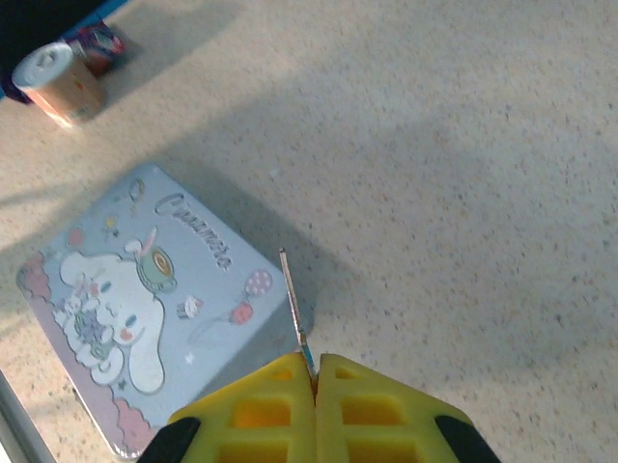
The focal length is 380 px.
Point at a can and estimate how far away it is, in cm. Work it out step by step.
Position in the image: (52, 76)
Edge pixels: (32, 53), (86, 119)
Apparent size = sqrt((86 - 32)^2 + (119 - 53)^2) = 85 px
Actual size ≈ 9.8 cm
Distance from the camera = focal length * actual size / apparent size = 380 * 9.8 / 85 = 43.8 cm
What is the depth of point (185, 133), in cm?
41.5
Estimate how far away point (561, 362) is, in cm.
23.3
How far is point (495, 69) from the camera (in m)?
0.36
